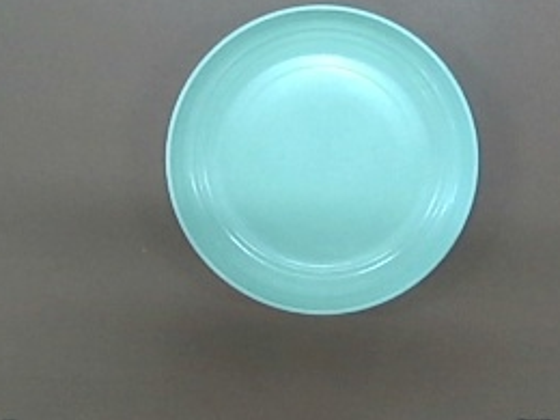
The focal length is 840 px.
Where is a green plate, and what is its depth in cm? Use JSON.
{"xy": [324, 147], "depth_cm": 54.7}
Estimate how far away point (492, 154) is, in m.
0.552
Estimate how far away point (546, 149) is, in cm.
55.1
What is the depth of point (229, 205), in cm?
54.9
